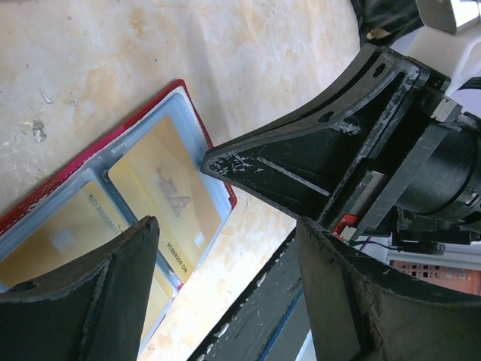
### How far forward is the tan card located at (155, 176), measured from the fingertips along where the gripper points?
39 mm

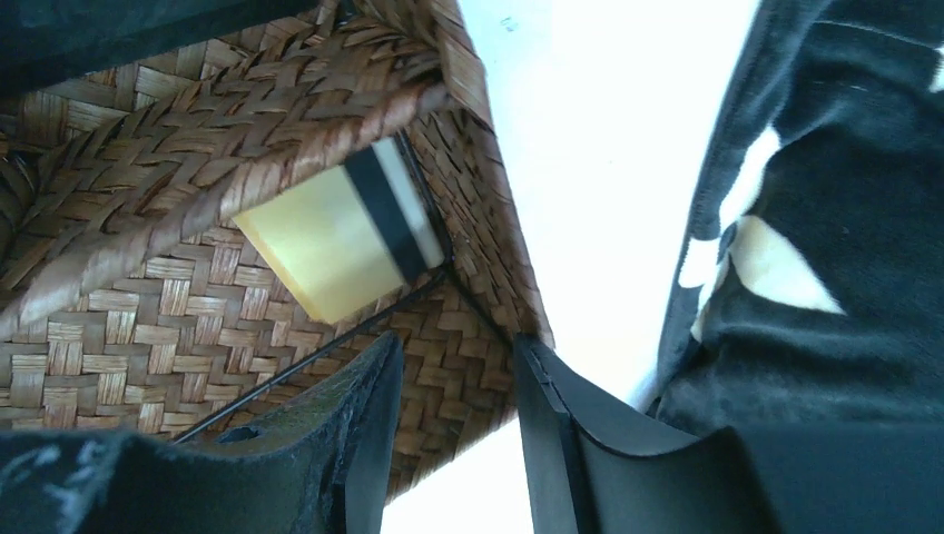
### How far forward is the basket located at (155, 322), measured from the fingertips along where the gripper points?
12 mm

